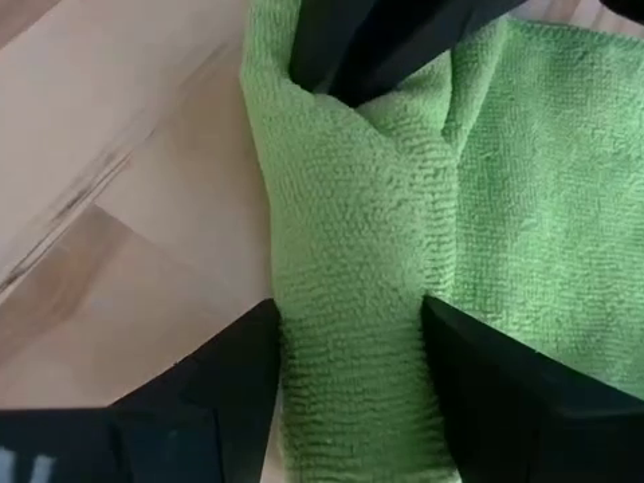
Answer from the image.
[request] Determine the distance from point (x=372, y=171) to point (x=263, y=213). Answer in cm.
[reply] 3.0 cm
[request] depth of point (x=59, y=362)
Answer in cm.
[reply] 8.9 cm
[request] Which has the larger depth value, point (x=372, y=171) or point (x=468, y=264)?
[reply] point (x=468, y=264)
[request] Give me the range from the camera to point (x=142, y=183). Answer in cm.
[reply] 10.4 cm
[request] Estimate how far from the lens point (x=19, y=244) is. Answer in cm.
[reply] 9.3 cm
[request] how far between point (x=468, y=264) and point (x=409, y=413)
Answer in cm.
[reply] 4.9 cm
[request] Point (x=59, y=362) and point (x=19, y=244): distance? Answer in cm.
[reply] 2.8 cm
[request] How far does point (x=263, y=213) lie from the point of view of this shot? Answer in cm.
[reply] 11.2 cm
